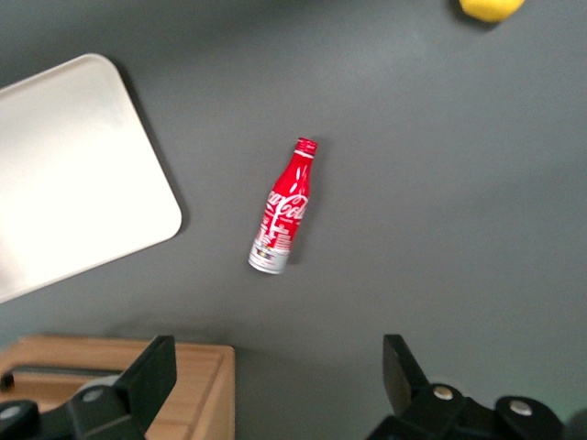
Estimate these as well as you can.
Input: Compared to 0.022 meters, is the bottle wider? Yes or no?
Output: yes
Input: The bottle length?
Output: It's 0.186 meters long.
Input: Estimate the distance from the camera to the bottle.
Output: 0.455 meters from the camera.
